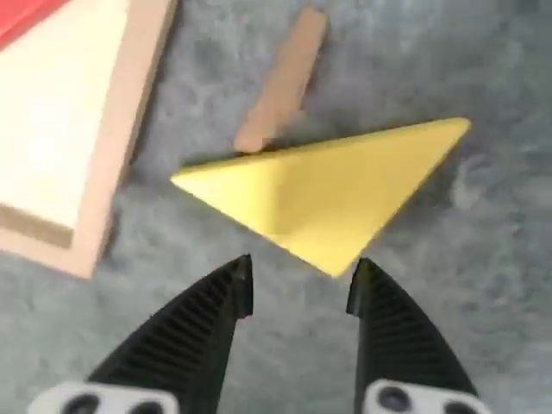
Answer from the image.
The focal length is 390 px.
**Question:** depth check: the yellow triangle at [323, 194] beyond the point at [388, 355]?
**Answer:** yes

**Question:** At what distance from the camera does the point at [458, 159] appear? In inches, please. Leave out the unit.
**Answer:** 5.1

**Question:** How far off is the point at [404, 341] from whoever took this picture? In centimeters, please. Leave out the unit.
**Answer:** 9.0

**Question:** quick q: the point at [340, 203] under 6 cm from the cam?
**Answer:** no

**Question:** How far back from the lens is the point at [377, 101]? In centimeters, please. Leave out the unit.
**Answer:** 12.4

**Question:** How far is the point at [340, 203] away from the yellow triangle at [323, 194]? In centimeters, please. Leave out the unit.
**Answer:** 0.6

